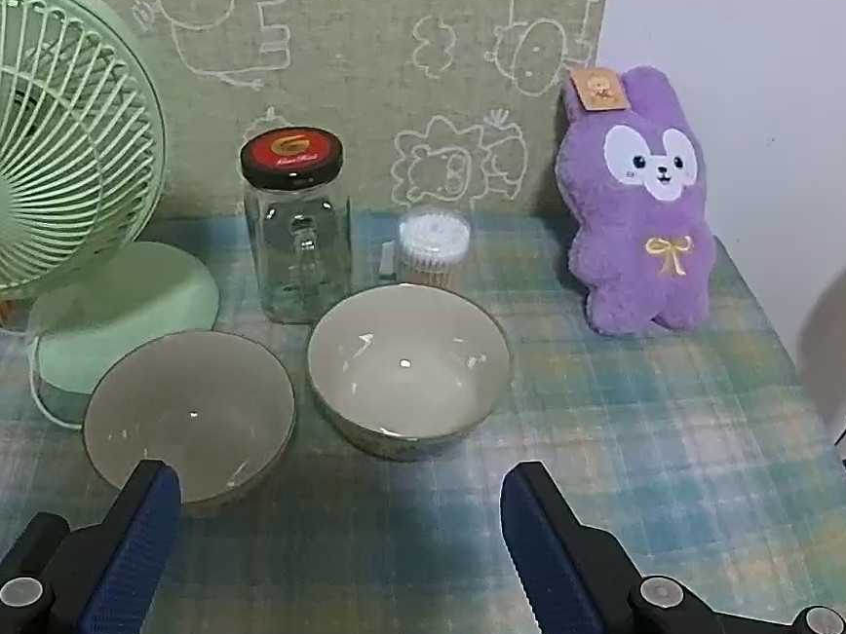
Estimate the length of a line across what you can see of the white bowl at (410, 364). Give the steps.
Physical size ≈ 12.1 cm
Edges: (324, 406), (494, 321)
Apparent size = √((494 - 324)² + (406 - 321)²) = 190 px
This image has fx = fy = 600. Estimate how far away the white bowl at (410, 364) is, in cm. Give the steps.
Distance from the camera = focal length · physical size / apparent size = 600 · 12.1 / 190 = 38.2 cm
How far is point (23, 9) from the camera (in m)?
0.22
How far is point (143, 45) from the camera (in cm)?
44.7
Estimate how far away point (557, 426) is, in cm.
39.6
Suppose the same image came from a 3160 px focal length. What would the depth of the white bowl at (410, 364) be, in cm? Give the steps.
Distance from the camera = focal length · physical size / apparent size = 3160 · 12.1 / 190 = 201.2 cm
